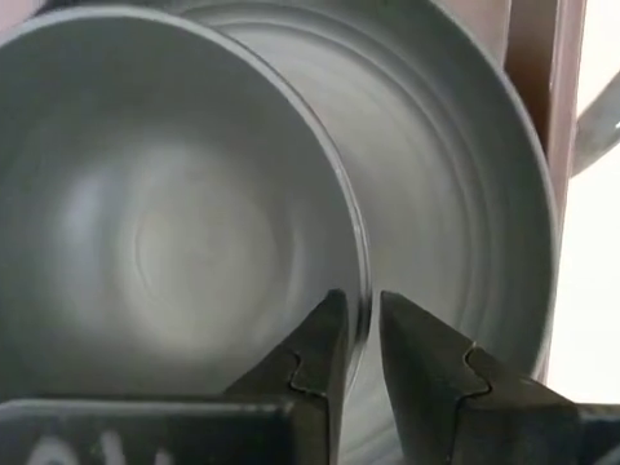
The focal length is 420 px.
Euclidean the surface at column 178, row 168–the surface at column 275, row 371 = 0.11 m
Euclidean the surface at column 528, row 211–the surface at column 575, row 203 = 0.03 m
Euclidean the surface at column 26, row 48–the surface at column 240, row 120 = 0.06 m
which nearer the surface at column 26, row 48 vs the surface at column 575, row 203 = the surface at column 26, row 48
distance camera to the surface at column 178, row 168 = 0.16 m
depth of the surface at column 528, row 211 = 0.16 m
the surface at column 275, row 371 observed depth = 0.06 m
